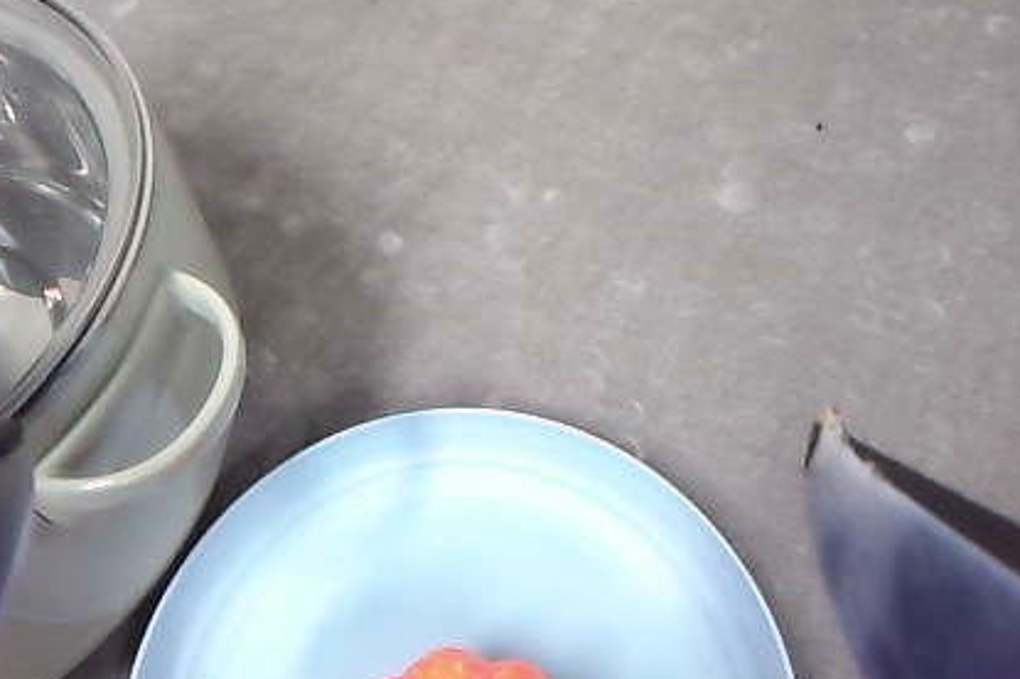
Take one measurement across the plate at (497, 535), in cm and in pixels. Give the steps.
True size: about 19.1 cm
Edges: (153, 619), (772, 619)
Size in the image = 772 - 153 = 619 px
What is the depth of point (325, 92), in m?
0.518
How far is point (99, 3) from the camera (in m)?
0.568
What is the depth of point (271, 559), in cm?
37.4
